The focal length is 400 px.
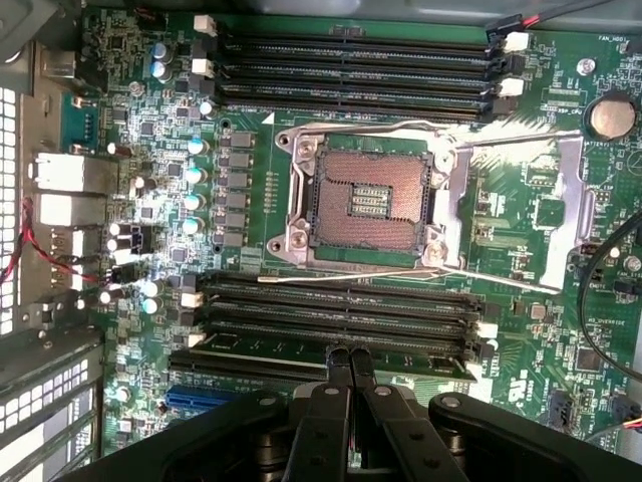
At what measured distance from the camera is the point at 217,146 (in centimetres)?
20.9

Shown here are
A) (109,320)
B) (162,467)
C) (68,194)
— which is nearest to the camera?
(162,467)

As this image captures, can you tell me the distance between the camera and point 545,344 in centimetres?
20.4

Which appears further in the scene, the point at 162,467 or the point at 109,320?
the point at 109,320

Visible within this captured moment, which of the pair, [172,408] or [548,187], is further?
[172,408]

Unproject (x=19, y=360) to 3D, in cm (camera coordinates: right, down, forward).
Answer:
(-13.9, 5.3, 18.1)

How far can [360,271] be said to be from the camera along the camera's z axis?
0.207 metres

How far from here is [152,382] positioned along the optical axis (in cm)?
22.4

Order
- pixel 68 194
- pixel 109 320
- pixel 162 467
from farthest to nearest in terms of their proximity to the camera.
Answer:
pixel 109 320 > pixel 68 194 > pixel 162 467

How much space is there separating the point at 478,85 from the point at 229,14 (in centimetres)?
13.2

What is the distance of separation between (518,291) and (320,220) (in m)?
0.109

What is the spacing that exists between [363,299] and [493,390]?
84 mm

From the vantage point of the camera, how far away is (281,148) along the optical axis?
0.677 feet

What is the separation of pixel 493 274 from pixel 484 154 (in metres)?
0.062

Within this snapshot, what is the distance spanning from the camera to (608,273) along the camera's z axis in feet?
0.648

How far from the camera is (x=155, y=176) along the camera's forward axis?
0.701 ft

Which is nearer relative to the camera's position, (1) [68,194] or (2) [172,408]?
(1) [68,194]

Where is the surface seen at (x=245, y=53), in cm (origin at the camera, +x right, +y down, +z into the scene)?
(-3.9, -9.9, 20.2)

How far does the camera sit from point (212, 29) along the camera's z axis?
0.190 m

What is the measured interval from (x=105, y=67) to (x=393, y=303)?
0.655 ft

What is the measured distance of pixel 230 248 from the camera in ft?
0.700

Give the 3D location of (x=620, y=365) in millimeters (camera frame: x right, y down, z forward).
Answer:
(149, 59, 194)

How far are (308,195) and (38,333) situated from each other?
156mm
